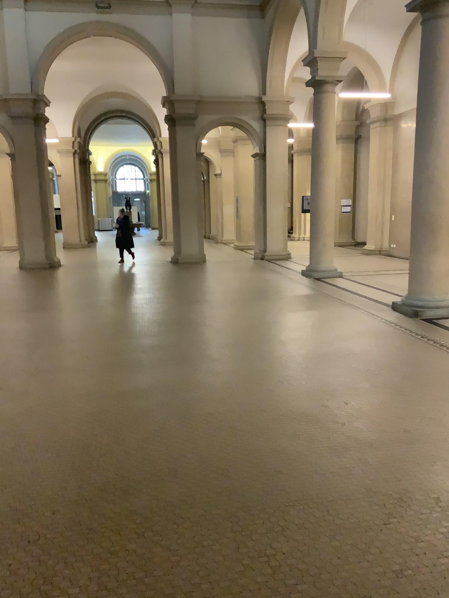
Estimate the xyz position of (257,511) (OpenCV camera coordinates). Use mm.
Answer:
(174, 1133, 2572)

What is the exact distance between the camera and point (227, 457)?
10.3 ft

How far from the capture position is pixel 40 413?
3.86 metres

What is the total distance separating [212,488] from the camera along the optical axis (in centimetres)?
279

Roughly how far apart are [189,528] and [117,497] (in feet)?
1.62

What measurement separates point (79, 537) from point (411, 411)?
2.54 meters

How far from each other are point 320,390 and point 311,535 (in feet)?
6.24

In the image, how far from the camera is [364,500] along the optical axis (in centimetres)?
265

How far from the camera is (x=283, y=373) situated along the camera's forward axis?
15.1ft

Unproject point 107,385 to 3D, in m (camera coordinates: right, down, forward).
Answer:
(-1.03, 0.83, 4.41)

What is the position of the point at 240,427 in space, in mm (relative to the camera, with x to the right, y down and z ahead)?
(124, 963, 3547)

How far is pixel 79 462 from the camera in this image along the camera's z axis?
3.11 m

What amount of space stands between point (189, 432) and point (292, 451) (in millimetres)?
741

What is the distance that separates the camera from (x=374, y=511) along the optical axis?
2.55m

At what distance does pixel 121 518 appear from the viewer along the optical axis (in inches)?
99.8

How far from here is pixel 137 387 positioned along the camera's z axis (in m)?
4.36
